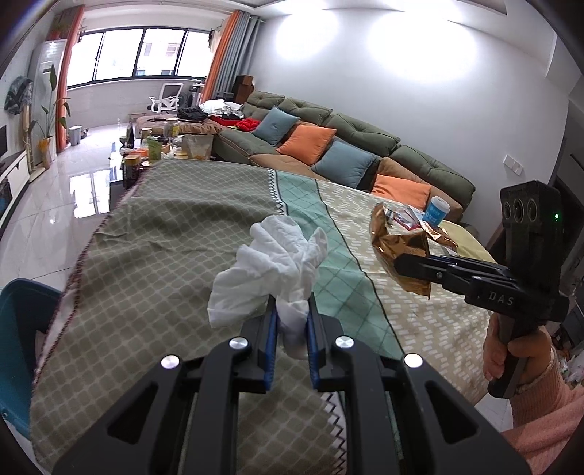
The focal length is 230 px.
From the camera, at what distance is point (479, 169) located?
1086 millimetres

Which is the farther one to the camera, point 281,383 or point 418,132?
point 418,132

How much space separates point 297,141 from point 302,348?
1.864 m

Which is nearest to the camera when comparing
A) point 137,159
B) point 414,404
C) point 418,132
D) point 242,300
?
point 414,404

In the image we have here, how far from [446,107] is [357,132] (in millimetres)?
780

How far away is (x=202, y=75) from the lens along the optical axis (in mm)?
3116

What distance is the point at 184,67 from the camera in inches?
110.81

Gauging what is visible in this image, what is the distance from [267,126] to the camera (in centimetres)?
192.2

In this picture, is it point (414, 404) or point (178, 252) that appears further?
point (178, 252)

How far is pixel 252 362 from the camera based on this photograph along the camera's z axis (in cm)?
6.9

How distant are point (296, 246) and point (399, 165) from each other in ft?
5.022

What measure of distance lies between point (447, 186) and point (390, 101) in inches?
35.79

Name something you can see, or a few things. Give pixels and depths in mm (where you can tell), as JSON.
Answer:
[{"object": "patterned tablecloth", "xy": [153, 256], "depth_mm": 169}, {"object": "blue bin", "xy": [18, 329]}, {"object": "green sofa", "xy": [365, 143], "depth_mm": 1518}, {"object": "gold wrapper", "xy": [398, 245], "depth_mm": 176}, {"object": "crumpled white tissue", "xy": [270, 263], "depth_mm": 108}, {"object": "blue cup", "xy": [436, 210], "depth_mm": 464}]

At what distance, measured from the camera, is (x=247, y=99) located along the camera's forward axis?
2.413 meters

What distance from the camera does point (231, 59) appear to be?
2.347m

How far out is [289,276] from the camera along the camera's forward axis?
106mm

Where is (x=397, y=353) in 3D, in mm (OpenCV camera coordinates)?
(94, 99, 169)

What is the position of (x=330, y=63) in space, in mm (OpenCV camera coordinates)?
(394, -1871, 1767)
